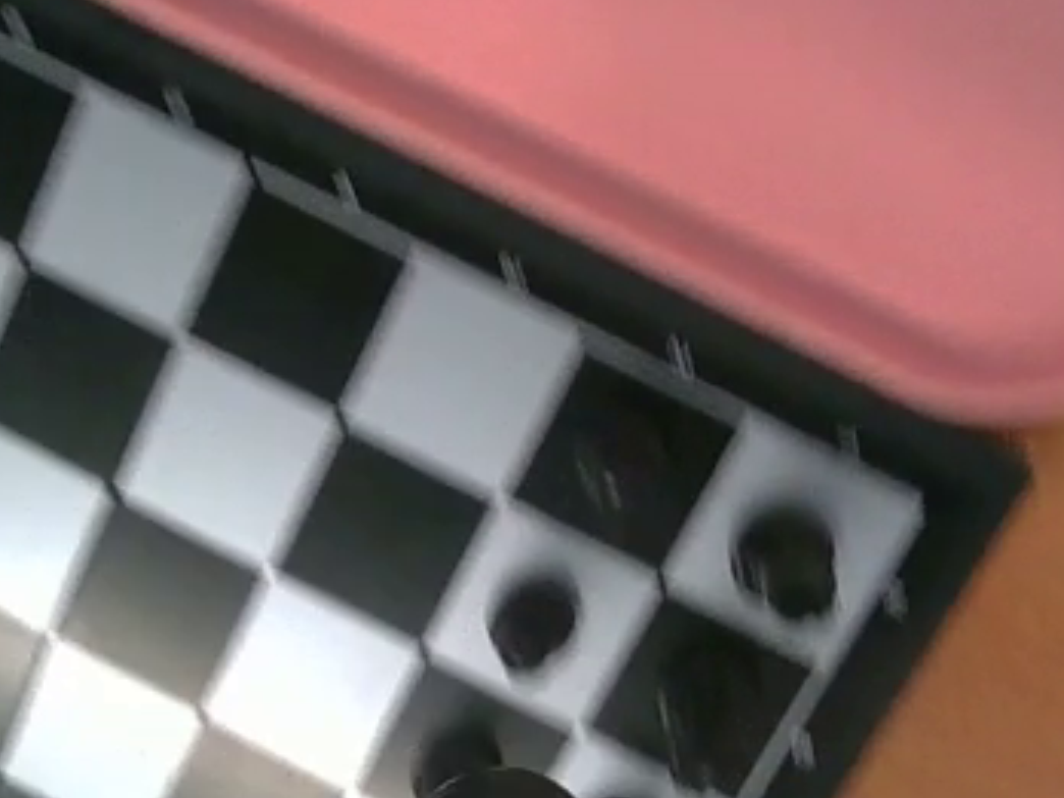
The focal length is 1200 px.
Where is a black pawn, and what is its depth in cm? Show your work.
Location: (536, 619)
Edge pixels: (499, 656), (570, 585)
Size in pixels = √((570 − 499)² + (656 − 585)²) = 100 px
True size ≈ 1.8 cm
Distance from the camera = focal length × true size ÷ size in pixels = 1200 × 1.8 ÷ 100 = 21.6 cm
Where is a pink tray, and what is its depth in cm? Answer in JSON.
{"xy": [937, 38], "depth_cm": 20.2}
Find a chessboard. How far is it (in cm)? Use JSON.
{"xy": [38, 457], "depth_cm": 22.1}
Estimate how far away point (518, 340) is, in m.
0.207
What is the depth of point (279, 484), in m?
0.216
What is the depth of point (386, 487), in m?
0.214
